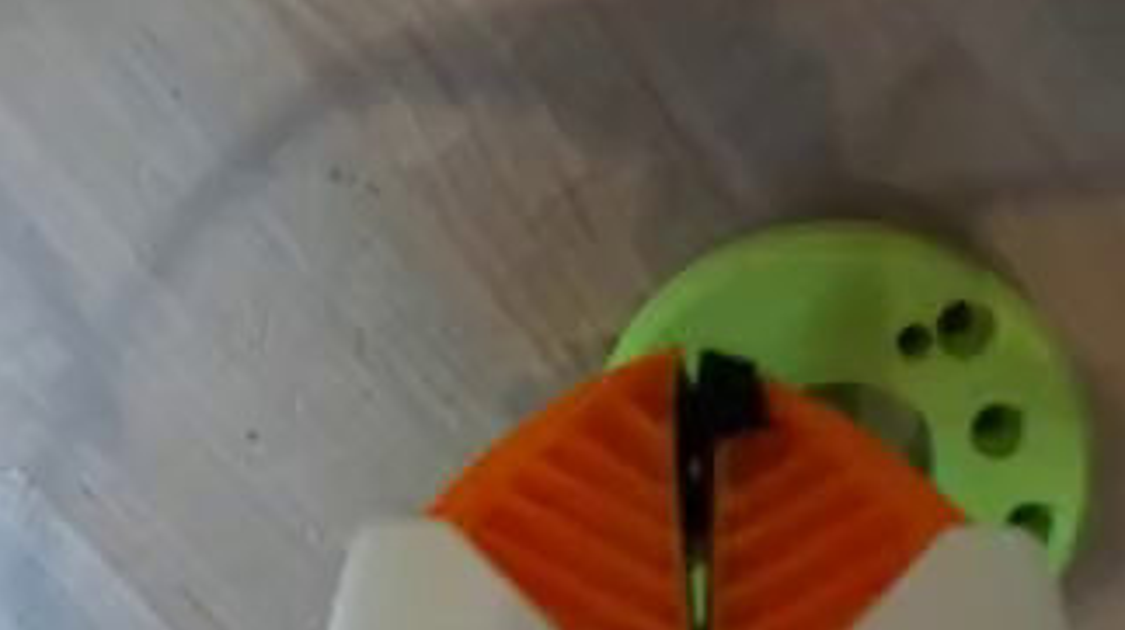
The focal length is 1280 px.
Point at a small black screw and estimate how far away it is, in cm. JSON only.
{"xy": [715, 398], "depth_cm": 18.3}
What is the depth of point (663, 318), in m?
0.226
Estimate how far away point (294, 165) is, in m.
0.229
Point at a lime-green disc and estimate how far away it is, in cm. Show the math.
Position in the image: (886, 381)
Edges: (688, 264), (1093, 451)
Apparent size = sqrt((1093 - 688)^2 + (451 - 264)^2) = 446 px
True size: about 8.1 cm
Depth = focal length * true size / apparent size = 1280 * 8.1 / 446 = 23.2 cm
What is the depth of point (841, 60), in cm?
23.2
